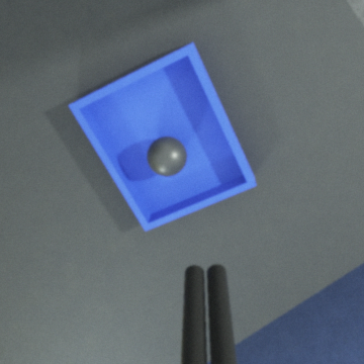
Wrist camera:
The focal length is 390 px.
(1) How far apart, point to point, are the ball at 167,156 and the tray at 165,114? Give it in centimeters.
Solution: Just about 5.2 centimeters.
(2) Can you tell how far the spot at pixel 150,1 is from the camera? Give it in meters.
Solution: About 0.372 meters from the camera.
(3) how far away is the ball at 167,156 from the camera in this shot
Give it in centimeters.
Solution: The depth is 38.6 centimeters.
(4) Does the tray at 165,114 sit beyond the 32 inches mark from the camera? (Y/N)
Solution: N
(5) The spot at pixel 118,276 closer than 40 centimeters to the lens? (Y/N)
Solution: N
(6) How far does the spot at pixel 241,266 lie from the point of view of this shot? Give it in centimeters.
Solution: About 48.6 centimeters from the camera.
